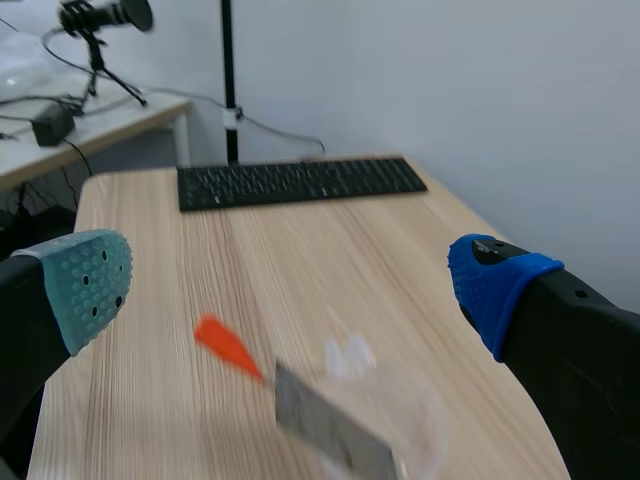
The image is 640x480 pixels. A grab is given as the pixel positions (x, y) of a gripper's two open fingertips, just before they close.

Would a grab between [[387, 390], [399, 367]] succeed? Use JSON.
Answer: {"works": false, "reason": "misses"}

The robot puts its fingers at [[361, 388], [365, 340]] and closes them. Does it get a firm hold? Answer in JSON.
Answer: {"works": true}

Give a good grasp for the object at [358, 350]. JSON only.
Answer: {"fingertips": [[334, 341], [386, 378]]}

